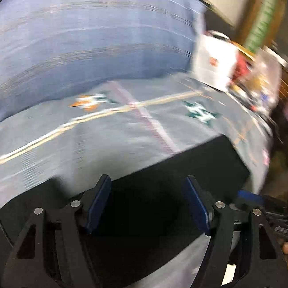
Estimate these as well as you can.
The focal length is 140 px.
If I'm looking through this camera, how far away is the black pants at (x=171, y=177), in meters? 0.186 m
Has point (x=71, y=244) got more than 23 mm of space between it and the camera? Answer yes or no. Yes
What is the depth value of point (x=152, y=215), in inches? 5.9 in
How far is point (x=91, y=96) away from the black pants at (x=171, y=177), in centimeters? 25.2 cm
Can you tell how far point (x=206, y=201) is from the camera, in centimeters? 7.4 cm
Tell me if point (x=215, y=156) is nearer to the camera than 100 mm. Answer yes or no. No
